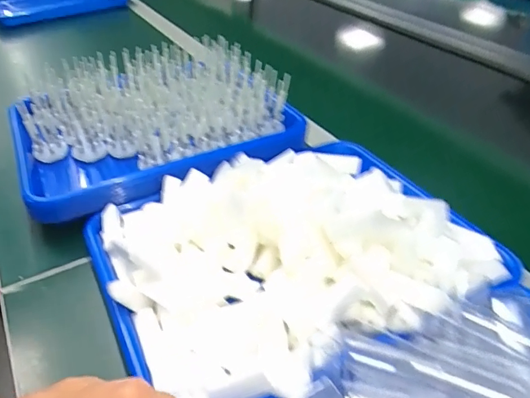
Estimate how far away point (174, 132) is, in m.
0.49
